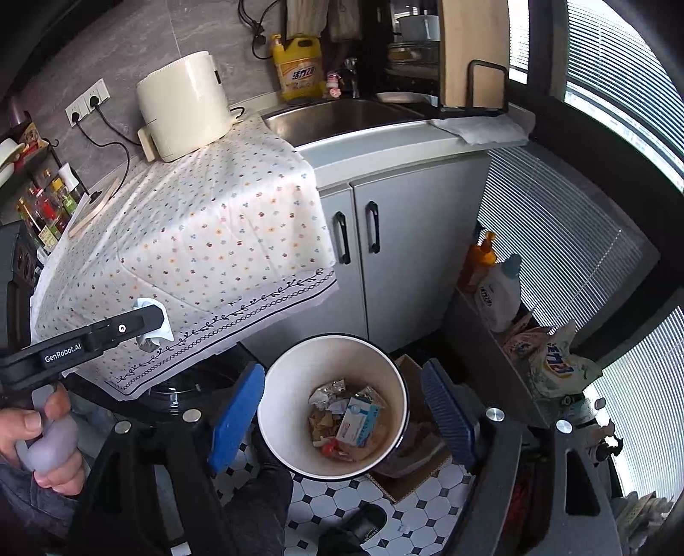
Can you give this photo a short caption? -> Robot gripper over a kitchen trash bin
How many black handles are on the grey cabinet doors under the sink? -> There are two black handles on the cabinet doors.
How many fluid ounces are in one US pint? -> There are 16 US fluid ounces in one US pint.
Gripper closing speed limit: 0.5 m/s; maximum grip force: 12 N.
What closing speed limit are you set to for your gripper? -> 0.5 m/s
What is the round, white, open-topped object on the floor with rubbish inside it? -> It is a trash bin.
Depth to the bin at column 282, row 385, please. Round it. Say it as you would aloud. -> forty-six centimetres
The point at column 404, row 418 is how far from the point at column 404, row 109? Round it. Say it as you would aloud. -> sixty-one centimetres
